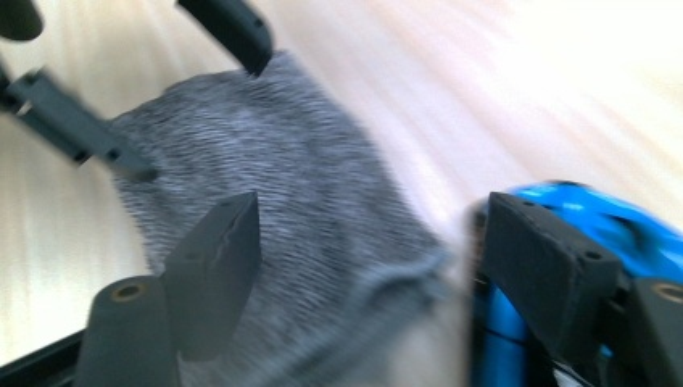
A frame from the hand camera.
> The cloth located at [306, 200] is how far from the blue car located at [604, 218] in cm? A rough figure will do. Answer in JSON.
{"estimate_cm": 11}
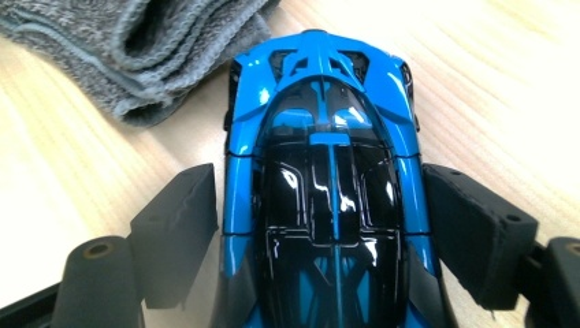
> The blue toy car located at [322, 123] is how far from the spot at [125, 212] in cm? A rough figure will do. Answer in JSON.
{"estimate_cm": 8}
